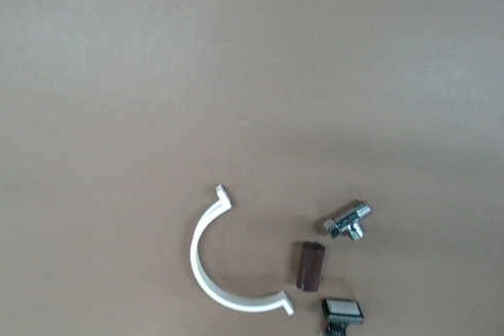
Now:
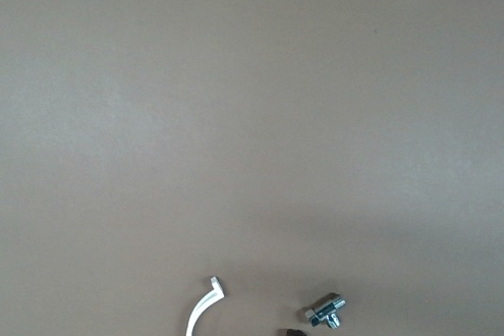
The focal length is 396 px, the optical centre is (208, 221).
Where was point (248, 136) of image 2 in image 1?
[257, 10]
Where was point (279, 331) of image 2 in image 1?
[294, 244]
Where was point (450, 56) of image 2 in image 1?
out of view
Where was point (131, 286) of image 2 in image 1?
[128, 199]
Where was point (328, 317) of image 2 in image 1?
[350, 227]
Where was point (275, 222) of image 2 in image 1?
[290, 118]
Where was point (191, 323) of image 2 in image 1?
[196, 237]
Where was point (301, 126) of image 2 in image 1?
out of view
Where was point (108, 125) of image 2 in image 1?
[84, 4]
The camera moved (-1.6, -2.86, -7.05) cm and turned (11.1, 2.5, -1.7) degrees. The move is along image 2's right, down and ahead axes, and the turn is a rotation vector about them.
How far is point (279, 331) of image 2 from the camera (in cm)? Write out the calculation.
In image 1: (294, 244)
Lens distortion: small
With the camera's turn undone = (294, 244) rotated by (-11.1, -2.5, 1.7) degrees = (277, 325)
Parallax in y = 325 - 331 = -6 px, too small to triangulate
Depth ≈ 58.6 cm
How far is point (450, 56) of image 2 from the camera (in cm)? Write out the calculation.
In image 1: out of view, so can't triangulate
Depth ≈ 52.8 cm
